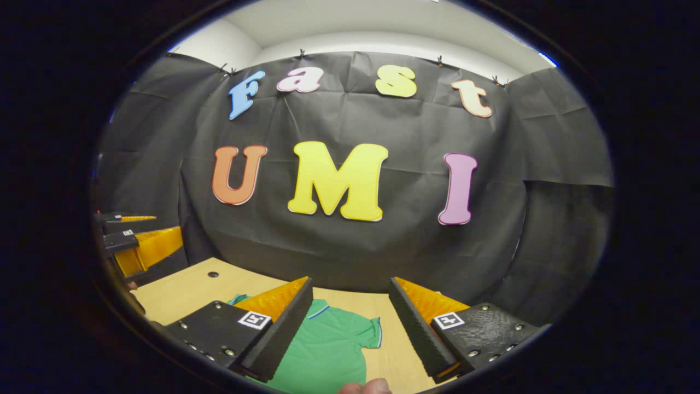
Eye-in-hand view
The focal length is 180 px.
Q1. What depth would a depth sensor at the camera report for point column 478, row 187?
A1. about 0.565 meters

Q2. For this image, determine the depth of point column 386, row 258.
A2. about 0.609 meters

Q3. Compute the depth of point column 216, row 175 in camera coordinates.
A3. about 0.650 meters

